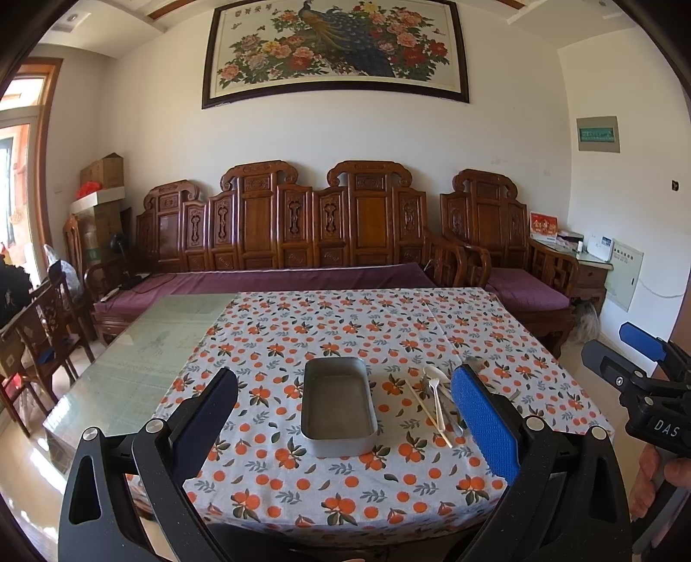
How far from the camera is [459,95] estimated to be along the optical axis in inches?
50.75

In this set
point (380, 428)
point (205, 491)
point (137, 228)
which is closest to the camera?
point (205, 491)

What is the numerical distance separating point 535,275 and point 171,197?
259.7 centimetres

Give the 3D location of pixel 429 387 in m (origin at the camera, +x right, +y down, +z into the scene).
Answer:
(0.180, 0.199, 0.524)

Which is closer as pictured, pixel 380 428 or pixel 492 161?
pixel 380 428

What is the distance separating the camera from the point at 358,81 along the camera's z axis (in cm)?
128.3

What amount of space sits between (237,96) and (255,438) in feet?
6.164

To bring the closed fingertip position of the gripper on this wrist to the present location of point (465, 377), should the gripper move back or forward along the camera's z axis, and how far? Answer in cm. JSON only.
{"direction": "back", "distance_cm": 2.9}

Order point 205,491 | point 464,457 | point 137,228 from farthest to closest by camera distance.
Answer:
point 137,228 > point 464,457 > point 205,491

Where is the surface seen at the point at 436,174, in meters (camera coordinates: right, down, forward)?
(0.595, -0.783, 1.536)

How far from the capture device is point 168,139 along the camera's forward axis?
137.4 centimetres

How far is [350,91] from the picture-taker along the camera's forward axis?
133.1 centimetres

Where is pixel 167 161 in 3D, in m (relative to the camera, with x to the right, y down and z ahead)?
(-1.298, -0.965, 1.441)

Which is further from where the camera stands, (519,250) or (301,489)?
(519,250)

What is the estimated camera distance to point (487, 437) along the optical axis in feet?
0.251

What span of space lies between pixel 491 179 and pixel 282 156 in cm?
139.8

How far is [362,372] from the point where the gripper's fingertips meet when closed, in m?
0.437

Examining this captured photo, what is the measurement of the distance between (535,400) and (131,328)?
4.019ft

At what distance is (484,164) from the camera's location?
149.3 cm

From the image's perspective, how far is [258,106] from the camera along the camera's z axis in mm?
1348

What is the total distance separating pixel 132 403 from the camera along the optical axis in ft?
1.401

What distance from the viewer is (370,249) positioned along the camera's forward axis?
1598 mm

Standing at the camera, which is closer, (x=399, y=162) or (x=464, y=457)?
(x=464, y=457)

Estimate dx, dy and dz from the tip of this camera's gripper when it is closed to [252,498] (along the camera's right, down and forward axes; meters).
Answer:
(-0.139, 0.272, 0.164)

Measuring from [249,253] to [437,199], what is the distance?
1.261 m

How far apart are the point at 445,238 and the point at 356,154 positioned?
2.479ft

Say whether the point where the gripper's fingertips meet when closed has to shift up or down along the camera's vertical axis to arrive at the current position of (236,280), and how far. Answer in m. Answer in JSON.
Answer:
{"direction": "up", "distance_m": 0.111}
